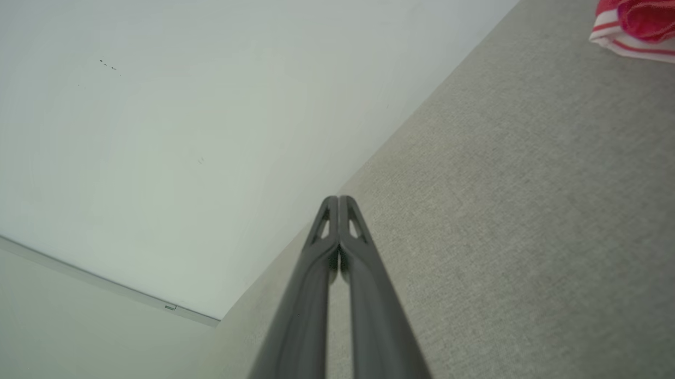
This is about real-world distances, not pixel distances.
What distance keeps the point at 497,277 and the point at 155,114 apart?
699 millimetres

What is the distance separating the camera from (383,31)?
0.51 metres

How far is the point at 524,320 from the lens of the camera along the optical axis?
14.5 cm

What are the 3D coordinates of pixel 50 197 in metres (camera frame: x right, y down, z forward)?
(-0.800, 0.024, 0.710)

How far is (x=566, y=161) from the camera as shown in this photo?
6.71 inches

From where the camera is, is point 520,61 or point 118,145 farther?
point 118,145

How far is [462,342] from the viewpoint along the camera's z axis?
16.4cm

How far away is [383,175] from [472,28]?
0.38 metres

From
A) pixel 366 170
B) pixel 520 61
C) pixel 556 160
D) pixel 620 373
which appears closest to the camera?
pixel 620 373

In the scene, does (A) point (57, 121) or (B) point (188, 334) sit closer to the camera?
(A) point (57, 121)

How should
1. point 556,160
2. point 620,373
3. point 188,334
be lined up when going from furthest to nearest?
point 188,334 > point 556,160 > point 620,373

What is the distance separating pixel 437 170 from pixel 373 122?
35.7 centimetres

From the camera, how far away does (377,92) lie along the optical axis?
1.868ft

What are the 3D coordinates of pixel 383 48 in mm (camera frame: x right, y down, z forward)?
(91, -279, 525)

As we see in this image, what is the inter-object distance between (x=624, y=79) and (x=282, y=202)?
2.134 feet

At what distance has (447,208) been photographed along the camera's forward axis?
0.23 m

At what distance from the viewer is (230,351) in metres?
0.47

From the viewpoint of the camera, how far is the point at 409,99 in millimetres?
577

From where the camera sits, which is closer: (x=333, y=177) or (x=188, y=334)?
(x=333, y=177)

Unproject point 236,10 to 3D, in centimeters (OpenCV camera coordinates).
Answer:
(-18.7, -33.3, 48.8)

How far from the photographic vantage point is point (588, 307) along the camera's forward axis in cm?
12.7

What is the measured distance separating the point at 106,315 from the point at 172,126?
760 millimetres

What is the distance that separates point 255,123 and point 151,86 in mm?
226
